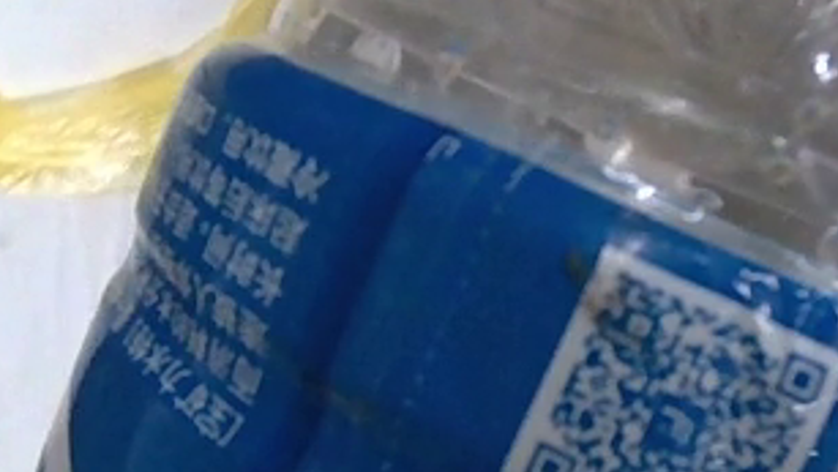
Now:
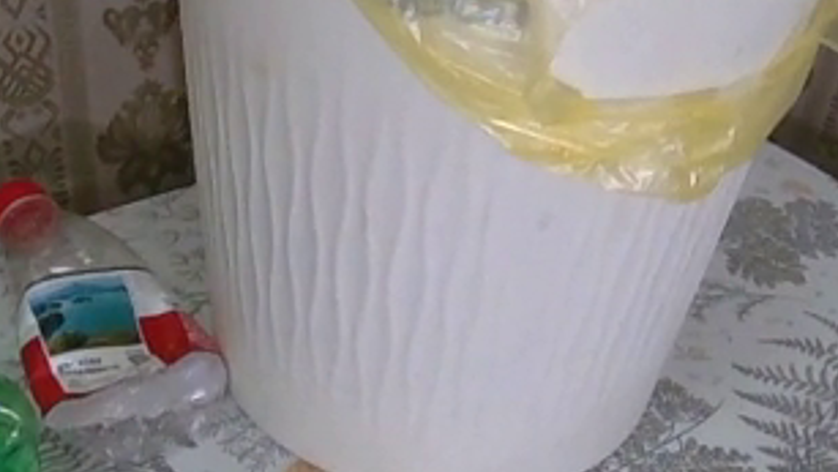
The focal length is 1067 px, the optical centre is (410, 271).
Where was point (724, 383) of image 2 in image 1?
hidden
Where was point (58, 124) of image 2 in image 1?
out of view
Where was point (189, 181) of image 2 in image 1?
out of view
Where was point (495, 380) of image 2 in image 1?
[5, 409]
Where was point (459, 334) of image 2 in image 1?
out of view
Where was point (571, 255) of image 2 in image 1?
[48, 266]
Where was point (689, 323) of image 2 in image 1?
hidden
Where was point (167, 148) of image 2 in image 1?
out of view
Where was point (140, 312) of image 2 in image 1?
out of view
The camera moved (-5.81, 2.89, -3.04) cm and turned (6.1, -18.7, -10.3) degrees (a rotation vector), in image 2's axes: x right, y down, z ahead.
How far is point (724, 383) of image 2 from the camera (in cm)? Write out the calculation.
In image 1: hidden, so can't triangulate
Estimated depth ≈ 53.3 cm
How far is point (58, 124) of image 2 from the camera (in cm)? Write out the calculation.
In image 1: out of view, so can't triangulate
Estimated depth ≈ 57.9 cm
